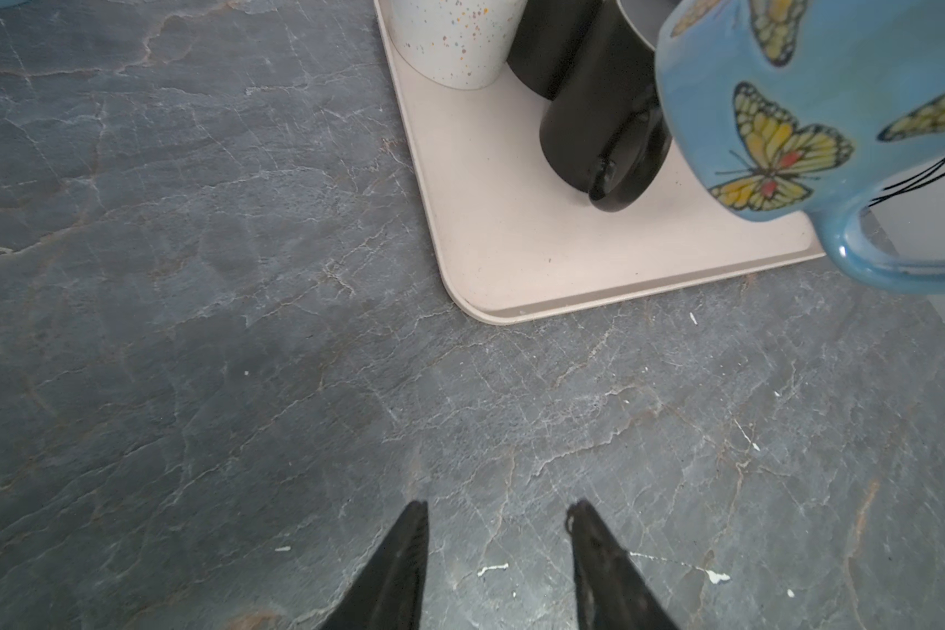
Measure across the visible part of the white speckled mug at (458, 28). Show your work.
Real size ~ 8.5 cm
Endpoints: (389, 28), (516, 28)
Apparent size = 516 - 389 = 127 px
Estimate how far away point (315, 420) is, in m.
0.172
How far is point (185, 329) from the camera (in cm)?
16.8
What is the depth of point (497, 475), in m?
0.190
